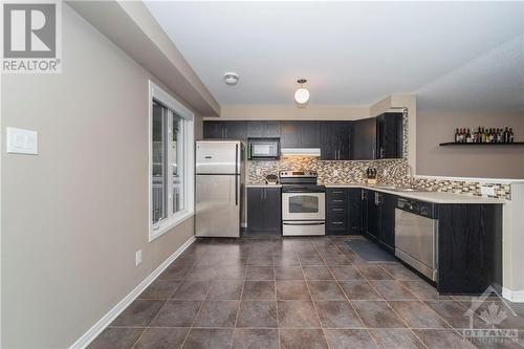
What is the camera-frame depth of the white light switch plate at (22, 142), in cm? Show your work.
Edge pixels: (6, 140), (38, 140)
True size across the line of sight ≈ 16.4 cm
Size in the image = 38 - 6 = 32 px
Focal length ≈ 230 px
Distance = focal length * true size / size in the image = 230 * 16.4 / 32 = 117.9 cm
